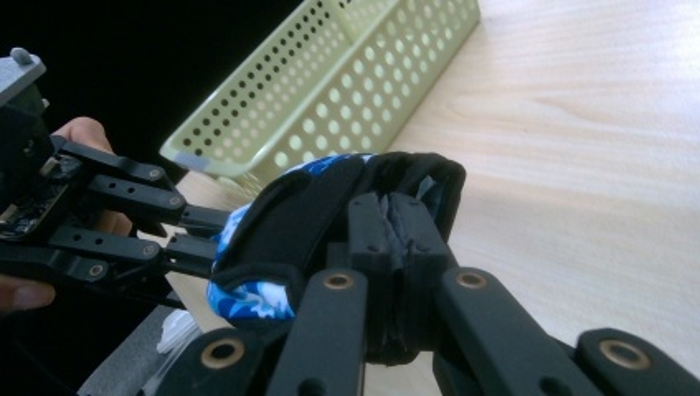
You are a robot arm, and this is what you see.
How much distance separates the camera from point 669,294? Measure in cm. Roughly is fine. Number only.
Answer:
14
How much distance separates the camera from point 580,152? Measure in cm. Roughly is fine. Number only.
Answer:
20
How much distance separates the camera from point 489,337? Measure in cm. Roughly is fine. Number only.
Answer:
5
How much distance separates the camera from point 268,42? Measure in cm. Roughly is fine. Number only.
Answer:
41
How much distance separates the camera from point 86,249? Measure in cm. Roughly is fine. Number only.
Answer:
16
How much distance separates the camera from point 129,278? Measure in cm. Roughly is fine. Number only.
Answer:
16
